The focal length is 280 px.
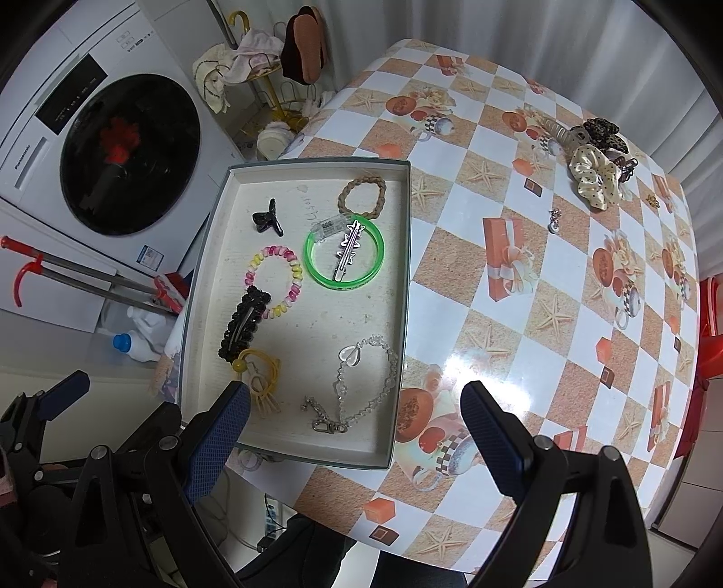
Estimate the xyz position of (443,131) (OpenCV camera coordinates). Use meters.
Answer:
(0.119, -0.235, 0.302)

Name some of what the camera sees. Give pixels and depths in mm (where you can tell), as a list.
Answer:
- small earring (555, 222): 257 mm
- braided brown band (362, 192)
- green bangle (375, 267)
- grey-rimmed tray (406, 272): 245 mm
- clear bead chain bracelet (362, 385)
- black beaded barrette (244, 324): 255 mm

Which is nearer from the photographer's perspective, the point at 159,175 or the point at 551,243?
the point at 551,243

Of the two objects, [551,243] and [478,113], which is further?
[478,113]

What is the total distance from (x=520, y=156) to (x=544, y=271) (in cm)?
16.8

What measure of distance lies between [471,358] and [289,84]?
1.161 m

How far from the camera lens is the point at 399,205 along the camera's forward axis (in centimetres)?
27.9

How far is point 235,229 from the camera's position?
293 mm

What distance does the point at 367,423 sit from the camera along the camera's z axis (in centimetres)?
24.1

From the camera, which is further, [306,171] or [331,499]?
[306,171]

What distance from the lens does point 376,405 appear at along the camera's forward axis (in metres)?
0.243

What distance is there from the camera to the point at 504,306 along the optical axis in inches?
9.81

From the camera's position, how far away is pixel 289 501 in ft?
0.760

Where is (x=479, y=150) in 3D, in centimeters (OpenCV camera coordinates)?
(16.2, -20.4, 29.1)

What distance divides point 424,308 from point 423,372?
0.199 ft

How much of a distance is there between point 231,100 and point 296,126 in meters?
0.402

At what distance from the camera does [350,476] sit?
0.763ft

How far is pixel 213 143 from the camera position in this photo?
2.537ft
